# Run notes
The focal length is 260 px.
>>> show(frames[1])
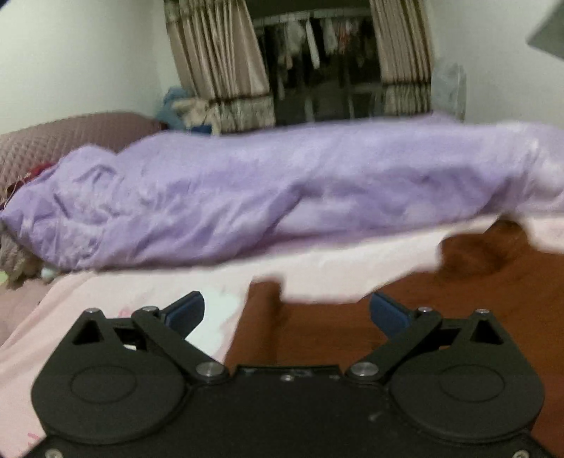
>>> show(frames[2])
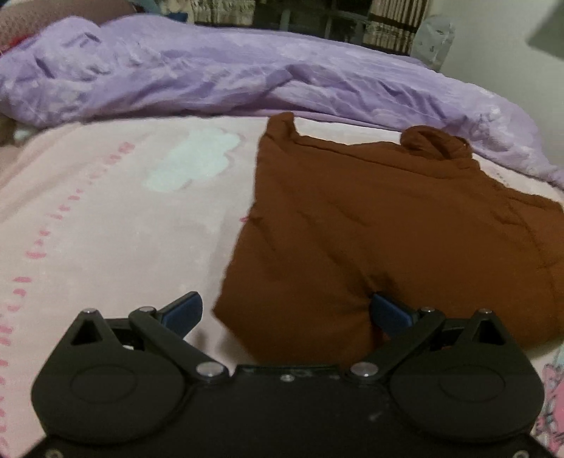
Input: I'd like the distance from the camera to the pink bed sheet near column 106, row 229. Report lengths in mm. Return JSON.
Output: {"value_mm": 206}
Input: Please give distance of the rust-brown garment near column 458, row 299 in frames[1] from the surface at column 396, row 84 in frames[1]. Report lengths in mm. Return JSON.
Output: {"value_mm": 2284}
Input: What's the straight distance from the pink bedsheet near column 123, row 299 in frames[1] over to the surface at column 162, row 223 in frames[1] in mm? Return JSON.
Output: {"value_mm": 138}
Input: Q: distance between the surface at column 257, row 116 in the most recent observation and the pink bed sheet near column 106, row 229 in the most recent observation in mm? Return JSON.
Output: {"value_mm": 293}
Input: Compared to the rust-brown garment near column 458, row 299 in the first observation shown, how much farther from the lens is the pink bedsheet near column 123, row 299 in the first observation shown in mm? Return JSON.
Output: {"value_mm": 130}
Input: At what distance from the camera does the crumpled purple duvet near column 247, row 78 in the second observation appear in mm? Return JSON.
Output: {"value_mm": 391}
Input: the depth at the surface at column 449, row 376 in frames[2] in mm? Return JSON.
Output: {"value_mm": 50}
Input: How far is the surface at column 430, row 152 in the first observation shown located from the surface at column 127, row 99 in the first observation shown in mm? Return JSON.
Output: {"value_mm": 2193}
